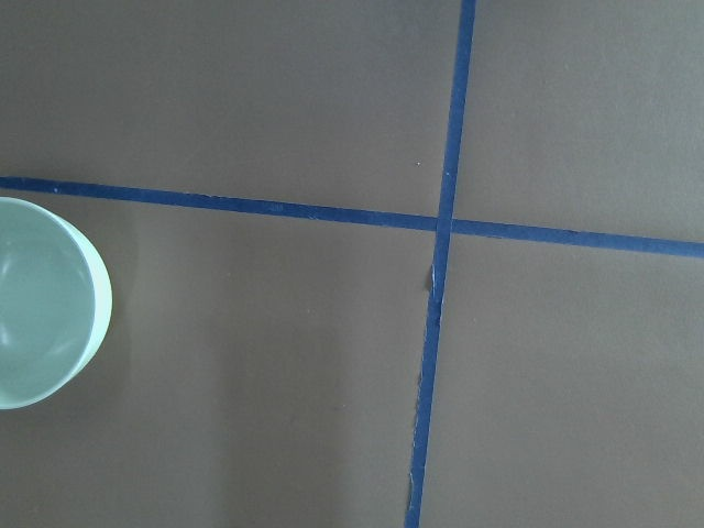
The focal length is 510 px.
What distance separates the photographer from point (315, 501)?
0.37m

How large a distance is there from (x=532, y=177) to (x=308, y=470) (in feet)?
0.87

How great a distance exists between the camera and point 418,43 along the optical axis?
36.1cm

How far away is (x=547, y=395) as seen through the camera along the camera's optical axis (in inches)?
14.10

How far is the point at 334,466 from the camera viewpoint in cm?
36.9

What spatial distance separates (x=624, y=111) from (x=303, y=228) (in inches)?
9.41

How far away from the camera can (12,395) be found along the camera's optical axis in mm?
339

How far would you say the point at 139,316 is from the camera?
0.38m

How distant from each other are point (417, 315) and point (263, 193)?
0.14 metres

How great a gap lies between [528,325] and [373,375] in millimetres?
115

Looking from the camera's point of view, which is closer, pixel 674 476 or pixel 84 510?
pixel 674 476

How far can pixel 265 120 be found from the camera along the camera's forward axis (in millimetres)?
370

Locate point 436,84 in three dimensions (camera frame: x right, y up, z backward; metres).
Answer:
(0.059, 0.126, -0.361)

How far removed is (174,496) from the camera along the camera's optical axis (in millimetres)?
377

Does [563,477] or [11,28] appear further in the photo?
[11,28]

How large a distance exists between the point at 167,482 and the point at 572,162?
373 mm

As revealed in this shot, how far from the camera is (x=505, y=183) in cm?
35.9

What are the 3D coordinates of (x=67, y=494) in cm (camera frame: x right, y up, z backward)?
(-21.6, -17.5, -38.2)

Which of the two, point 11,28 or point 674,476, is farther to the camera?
point 11,28

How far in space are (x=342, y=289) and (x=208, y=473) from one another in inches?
6.63

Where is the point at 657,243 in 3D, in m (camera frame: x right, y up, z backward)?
(0.211, 0.013, -0.352)
